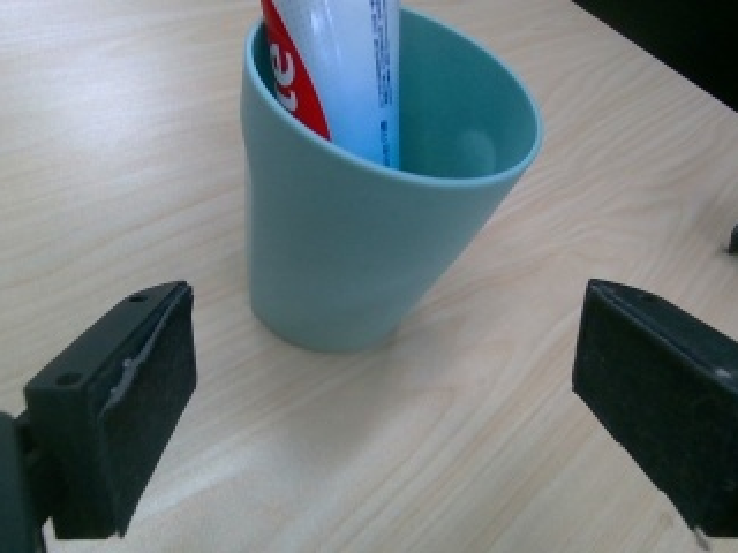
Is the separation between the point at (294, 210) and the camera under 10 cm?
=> nope
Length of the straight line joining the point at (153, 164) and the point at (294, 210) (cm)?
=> 12.8 cm
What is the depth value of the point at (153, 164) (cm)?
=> 22.8 cm
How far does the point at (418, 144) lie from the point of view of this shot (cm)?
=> 19.8 cm
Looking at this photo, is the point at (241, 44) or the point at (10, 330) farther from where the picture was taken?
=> the point at (241, 44)
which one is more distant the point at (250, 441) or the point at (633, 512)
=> the point at (633, 512)
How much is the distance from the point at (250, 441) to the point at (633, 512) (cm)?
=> 14.9 cm
